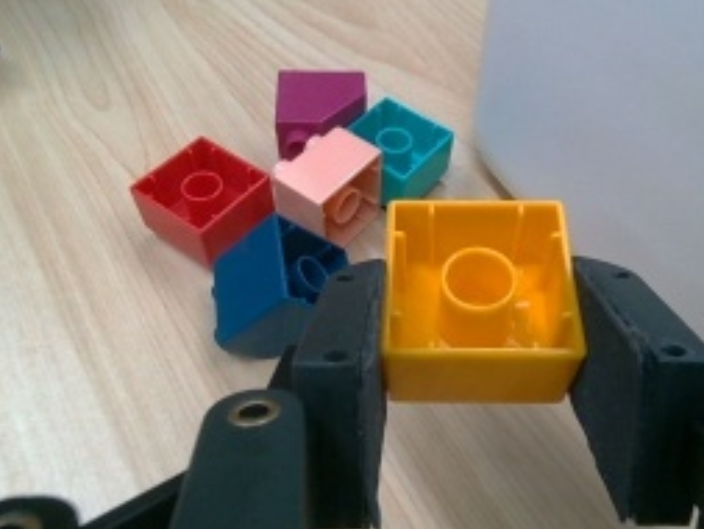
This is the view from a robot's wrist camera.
<question>how far away is the spot at pixel column 655, row 505 from the camera in this shot
In centimeters, please.</question>
<answer>7.3</answer>
<question>Tell me: the spot at pixel column 343, row 246 or the spot at pixel column 491, row 232, which is nearer the camera?</question>
<answer>spot at pixel column 491, row 232</answer>
<question>Next, the distance between the spot at pixel column 12, row 12 and the spot at pixel column 343, row 246. In centimeters, please.</question>
<answer>20.9</answer>
<question>Straight-line distance, the spot at pixel column 491, row 232 to the spot at pixel column 635, row 148, in centimeters?</question>
<answer>7.0</answer>
<question>distance from camera to the spot at pixel column 54, row 249, in centimeters?</question>
<answer>21.5</answer>
<question>closest to cam between the spot at pixel column 635, row 148 and the spot at pixel column 12, row 12?</question>
<answer>spot at pixel column 635, row 148</answer>
<question>Estimate the camera's range to the spot at pixel column 385, row 488. In centimeters, please.</question>
<answer>16.5</answer>
